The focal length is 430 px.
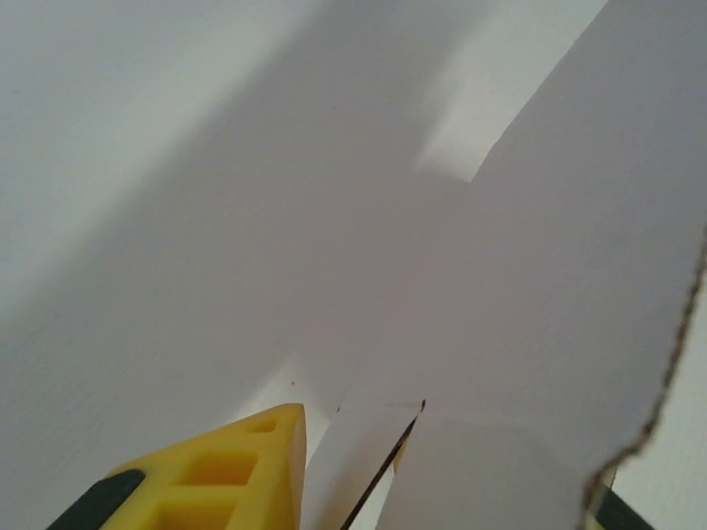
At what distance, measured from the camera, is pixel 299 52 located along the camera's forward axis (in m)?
0.27

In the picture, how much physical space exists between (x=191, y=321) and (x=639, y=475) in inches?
9.42

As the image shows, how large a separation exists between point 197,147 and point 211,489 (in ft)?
0.70

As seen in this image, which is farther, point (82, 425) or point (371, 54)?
point (371, 54)

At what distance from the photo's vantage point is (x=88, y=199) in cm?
21.9

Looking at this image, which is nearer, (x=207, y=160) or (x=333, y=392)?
(x=333, y=392)

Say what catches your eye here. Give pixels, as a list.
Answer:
- card (497,275)

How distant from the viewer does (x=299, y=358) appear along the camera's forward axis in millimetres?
212

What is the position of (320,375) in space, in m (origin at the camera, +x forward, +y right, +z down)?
(0.211, -0.014, 0.054)

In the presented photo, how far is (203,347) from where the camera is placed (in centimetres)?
20.6

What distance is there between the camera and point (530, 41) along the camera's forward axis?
0.31 metres

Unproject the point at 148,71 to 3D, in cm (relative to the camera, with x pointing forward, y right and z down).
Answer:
(24.9, -11.6, -11.2)

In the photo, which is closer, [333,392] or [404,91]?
[333,392]

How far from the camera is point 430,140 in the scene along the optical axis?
0.27 meters

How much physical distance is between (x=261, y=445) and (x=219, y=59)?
252 mm

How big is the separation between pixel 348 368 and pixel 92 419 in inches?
4.59

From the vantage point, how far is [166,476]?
0.204 feet

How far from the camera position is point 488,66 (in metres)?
0.30
